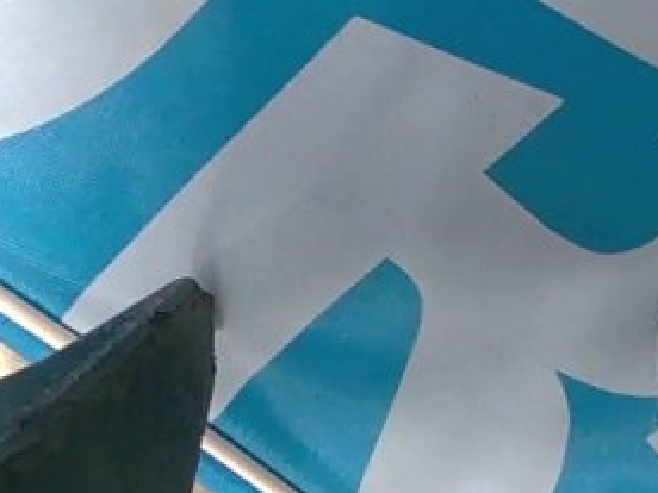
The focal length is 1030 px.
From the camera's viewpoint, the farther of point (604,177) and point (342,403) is point (342,403).
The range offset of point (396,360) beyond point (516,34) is 2.4cm.
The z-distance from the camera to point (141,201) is 14.6cm.
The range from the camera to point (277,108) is 13.7cm.
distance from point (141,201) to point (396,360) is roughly 4.3cm
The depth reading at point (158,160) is 14.3cm.
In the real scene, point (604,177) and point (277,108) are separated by 4.5cm, point to point.
